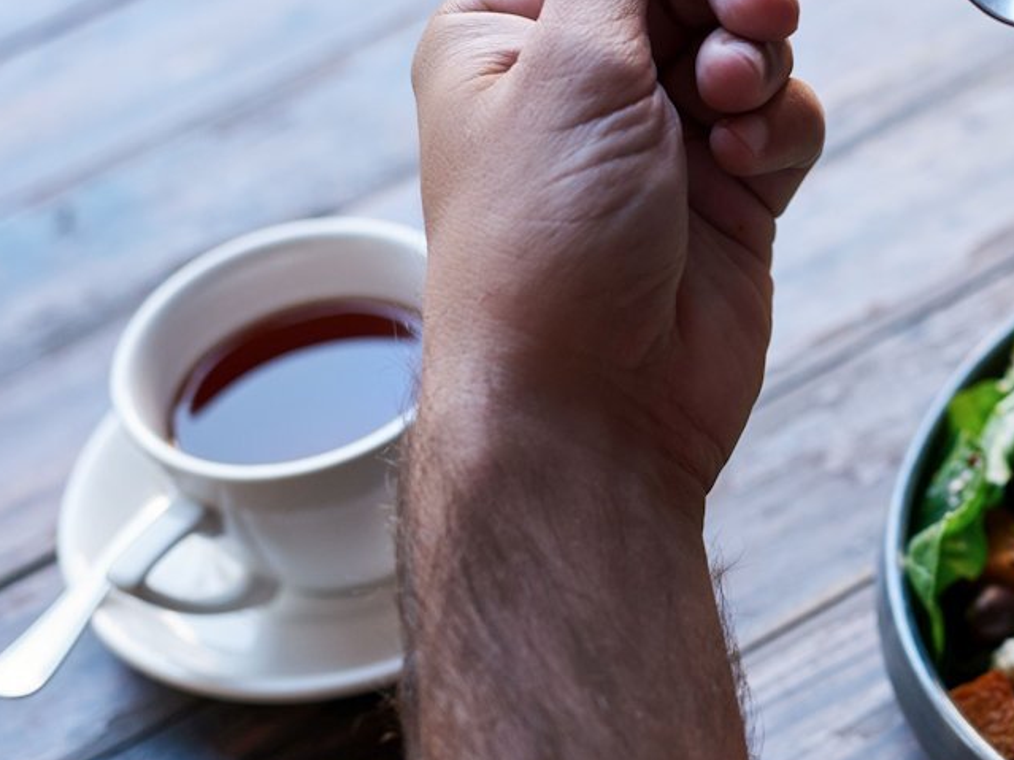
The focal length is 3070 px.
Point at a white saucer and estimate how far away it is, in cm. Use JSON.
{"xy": [226, 638], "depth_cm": 81.3}
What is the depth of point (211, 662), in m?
0.81
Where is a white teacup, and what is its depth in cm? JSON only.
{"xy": [259, 503], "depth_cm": 77.4}
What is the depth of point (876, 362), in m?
0.88
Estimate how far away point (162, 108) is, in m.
0.97
